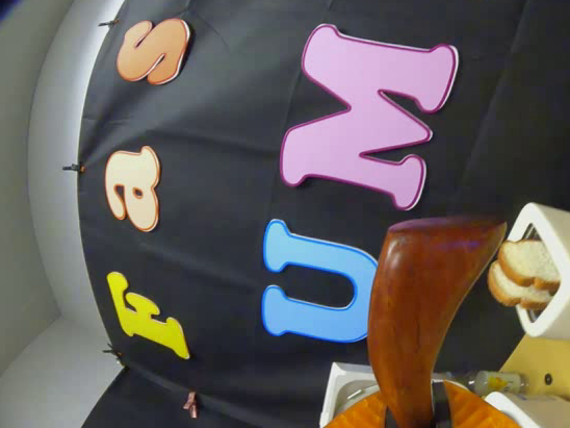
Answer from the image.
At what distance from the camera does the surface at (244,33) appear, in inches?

25.9

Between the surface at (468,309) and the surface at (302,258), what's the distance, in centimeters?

40.8

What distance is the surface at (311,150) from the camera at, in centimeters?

67.0

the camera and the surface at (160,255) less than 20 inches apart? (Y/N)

N

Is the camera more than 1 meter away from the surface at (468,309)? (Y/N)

N

